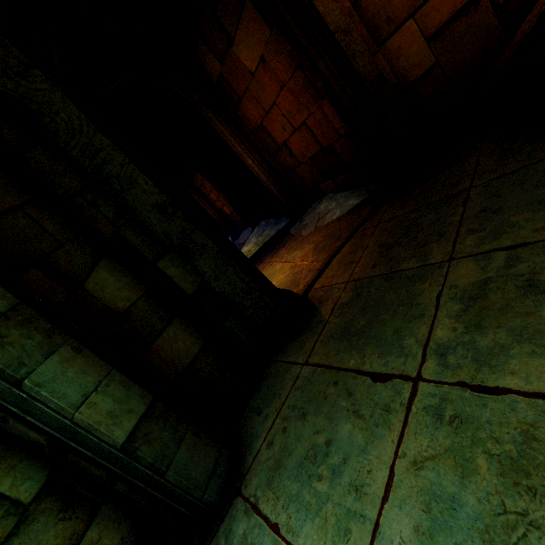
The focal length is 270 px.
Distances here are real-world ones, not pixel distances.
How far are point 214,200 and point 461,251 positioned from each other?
11.9m

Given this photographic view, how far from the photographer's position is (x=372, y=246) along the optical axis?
3.42m

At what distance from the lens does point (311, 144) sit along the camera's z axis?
17.9 feet

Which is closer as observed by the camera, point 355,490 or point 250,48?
point 355,490

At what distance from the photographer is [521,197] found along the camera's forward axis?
2.25 m

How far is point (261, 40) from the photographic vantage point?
4406 mm

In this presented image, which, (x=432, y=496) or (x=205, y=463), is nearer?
(x=432, y=496)

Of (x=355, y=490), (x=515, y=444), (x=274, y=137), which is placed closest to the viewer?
(x=515, y=444)

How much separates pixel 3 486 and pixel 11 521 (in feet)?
0.62

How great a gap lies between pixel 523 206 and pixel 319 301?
6.68ft

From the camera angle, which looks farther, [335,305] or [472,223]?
[335,305]

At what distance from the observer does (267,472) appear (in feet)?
6.62

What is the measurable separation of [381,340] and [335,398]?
0.58 metres

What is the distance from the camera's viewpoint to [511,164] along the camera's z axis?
2.66m

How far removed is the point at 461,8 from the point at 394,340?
4.36 m

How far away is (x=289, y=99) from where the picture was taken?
496cm

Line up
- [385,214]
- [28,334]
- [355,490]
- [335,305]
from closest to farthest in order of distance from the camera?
[355,490]
[28,334]
[335,305]
[385,214]

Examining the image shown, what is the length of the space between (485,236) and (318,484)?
222 cm

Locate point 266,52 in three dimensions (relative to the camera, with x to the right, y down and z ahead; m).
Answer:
(-0.11, -3.66, 4.53)

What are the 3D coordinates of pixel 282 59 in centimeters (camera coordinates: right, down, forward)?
(16, -345, 441)

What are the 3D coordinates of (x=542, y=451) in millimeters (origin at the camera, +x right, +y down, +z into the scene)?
(1112, 737, 1121)

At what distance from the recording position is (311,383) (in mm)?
2383

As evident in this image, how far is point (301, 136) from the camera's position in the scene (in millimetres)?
5473
